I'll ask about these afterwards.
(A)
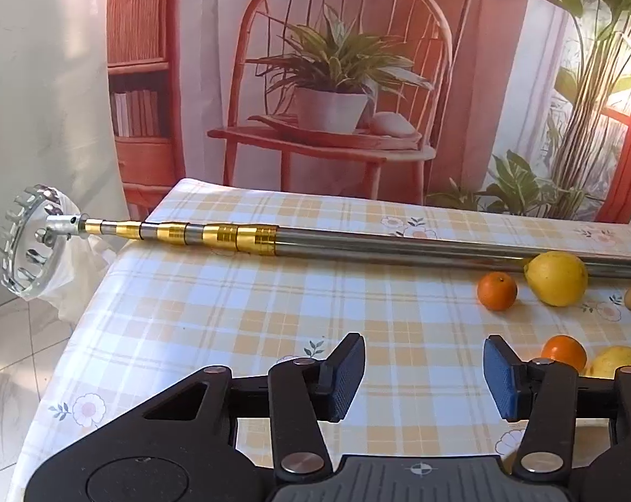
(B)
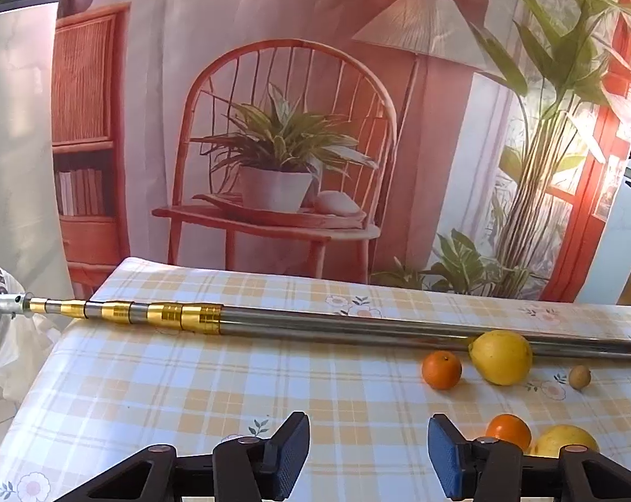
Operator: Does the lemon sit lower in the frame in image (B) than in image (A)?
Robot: yes
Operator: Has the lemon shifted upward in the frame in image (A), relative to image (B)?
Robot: yes
